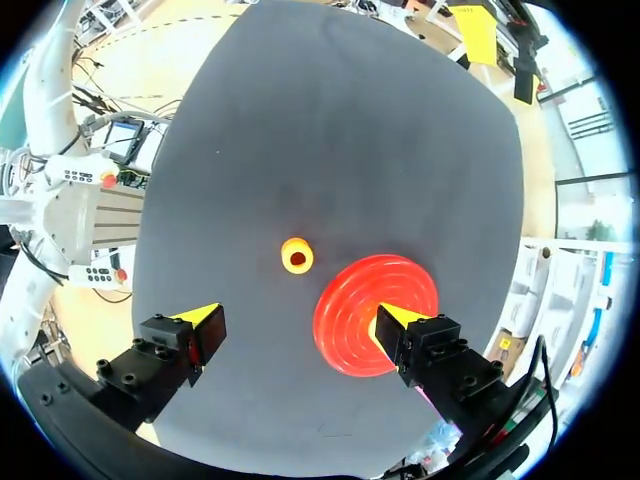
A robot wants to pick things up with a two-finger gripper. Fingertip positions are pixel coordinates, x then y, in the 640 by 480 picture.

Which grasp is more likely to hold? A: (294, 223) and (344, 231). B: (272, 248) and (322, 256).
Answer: B

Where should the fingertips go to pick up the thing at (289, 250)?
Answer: [[273, 255], [320, 252]]

